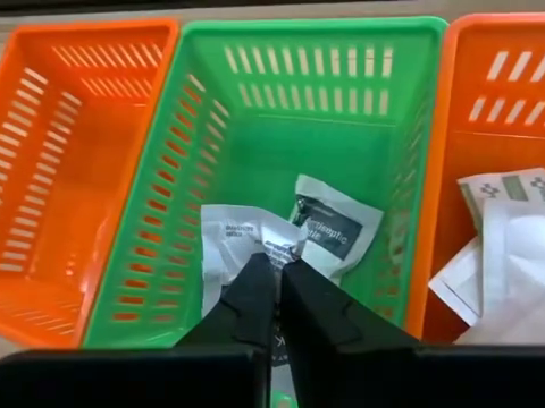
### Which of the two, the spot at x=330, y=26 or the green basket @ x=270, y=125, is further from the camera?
The green basket @ x=270, y=125

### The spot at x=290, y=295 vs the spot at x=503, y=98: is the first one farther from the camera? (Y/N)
N

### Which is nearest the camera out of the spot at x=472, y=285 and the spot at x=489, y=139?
The spot at x=472, y=285

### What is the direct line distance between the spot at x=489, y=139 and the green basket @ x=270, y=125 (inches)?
4.1 inches

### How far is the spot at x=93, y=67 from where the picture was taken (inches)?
8.0 inches

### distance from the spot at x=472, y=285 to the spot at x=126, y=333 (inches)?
5.4 inches

